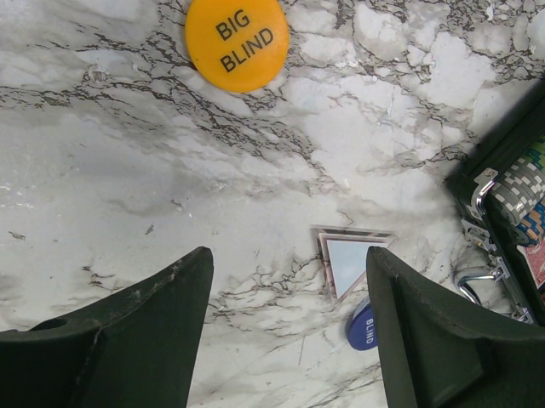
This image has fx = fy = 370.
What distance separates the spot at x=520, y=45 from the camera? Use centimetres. 23.8 centimetres
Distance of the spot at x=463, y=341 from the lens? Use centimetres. 5.8 centimetres
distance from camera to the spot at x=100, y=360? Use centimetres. 6.8 centimetres
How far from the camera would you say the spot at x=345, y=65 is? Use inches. 7.9 inches
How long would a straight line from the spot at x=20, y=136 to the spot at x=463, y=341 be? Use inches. 7.0 inches
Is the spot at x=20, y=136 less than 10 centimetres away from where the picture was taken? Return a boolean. false
